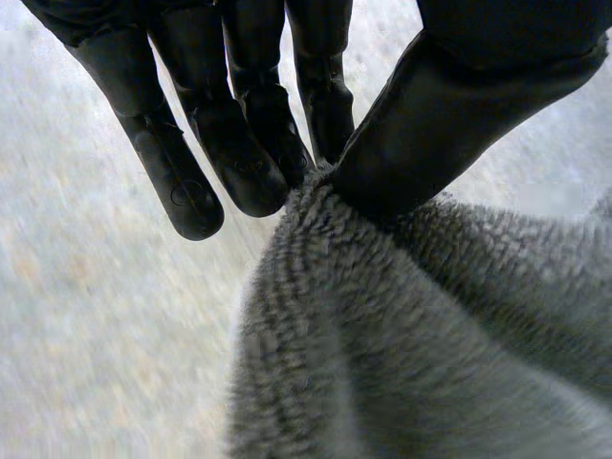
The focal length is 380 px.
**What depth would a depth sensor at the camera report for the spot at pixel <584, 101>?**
Around 1004 millimeters

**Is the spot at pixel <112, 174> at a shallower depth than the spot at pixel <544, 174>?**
Yep

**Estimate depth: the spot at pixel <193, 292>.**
Around 581 millimeters

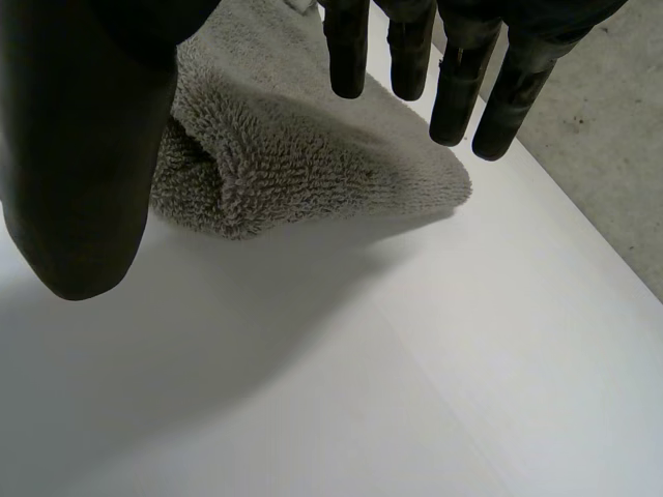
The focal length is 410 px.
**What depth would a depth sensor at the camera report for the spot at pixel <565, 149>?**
Around 602 millimeters

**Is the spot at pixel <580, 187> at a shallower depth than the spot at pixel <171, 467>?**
Nope

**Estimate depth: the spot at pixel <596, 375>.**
Around 365 millimeters

